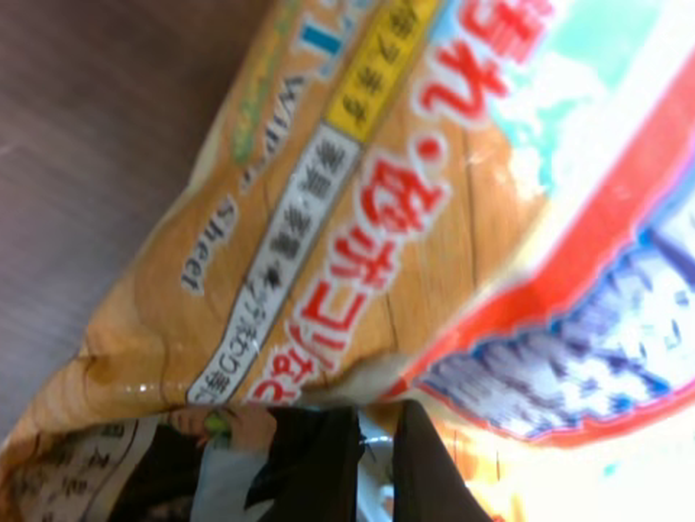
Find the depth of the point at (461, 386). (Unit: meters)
0.078 m.
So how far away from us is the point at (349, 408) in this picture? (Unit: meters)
0.087 m from the camera.
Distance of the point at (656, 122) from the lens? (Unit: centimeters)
Its depth is about 5.4 cm.
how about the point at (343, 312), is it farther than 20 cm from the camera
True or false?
False
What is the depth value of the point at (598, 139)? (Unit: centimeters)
5.6 cm from the camera.
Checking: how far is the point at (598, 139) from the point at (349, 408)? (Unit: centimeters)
~6.0 cm
